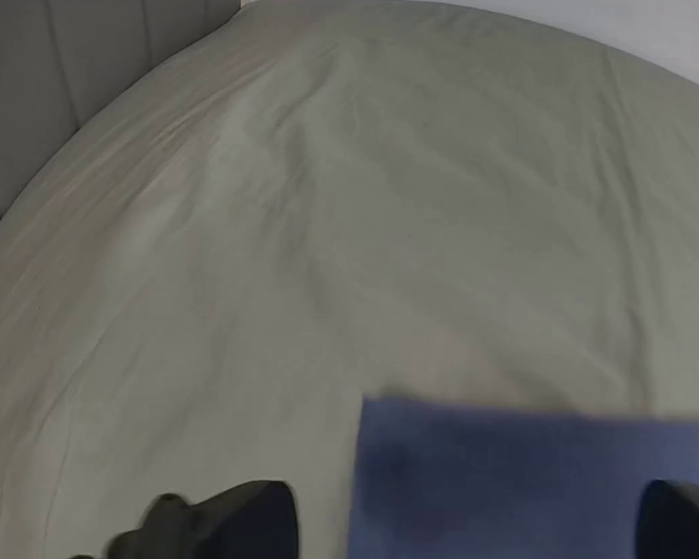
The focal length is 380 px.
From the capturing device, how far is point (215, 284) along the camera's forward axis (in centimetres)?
20.6

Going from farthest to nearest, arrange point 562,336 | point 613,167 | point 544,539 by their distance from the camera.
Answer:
point 613,167 → point 562,336 → point 544,539

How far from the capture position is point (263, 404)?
0.163 m

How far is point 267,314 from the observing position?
19.2 centimetres

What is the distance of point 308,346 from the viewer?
179mm

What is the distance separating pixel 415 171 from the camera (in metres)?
0.257

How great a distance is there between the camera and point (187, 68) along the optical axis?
1.409 feet

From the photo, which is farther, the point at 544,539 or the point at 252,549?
the point at 544,539

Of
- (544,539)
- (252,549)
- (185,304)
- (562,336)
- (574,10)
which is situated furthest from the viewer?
(574,10)

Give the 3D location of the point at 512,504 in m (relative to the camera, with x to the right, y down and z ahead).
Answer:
(0.061, 0.092, 0.126)

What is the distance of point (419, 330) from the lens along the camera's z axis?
18.1 centimetres

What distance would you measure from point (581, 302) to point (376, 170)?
0.159 m

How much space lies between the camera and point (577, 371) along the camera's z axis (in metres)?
0.159

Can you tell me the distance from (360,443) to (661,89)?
68.6 centimetres

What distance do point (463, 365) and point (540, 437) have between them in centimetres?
4.9

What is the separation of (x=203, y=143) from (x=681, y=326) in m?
0.373

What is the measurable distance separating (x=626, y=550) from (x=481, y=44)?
571 mm

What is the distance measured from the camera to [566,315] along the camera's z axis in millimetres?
180

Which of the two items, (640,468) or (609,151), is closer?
(640,468)

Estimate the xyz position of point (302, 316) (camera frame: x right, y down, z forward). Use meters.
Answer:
(-0.024, 0.018, 0.190)

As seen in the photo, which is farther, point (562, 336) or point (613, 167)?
point (613, 167)

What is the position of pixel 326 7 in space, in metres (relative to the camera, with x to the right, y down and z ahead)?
(-0.076, -0.478, 0.584)

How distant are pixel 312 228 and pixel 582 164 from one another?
22.4 centimetres
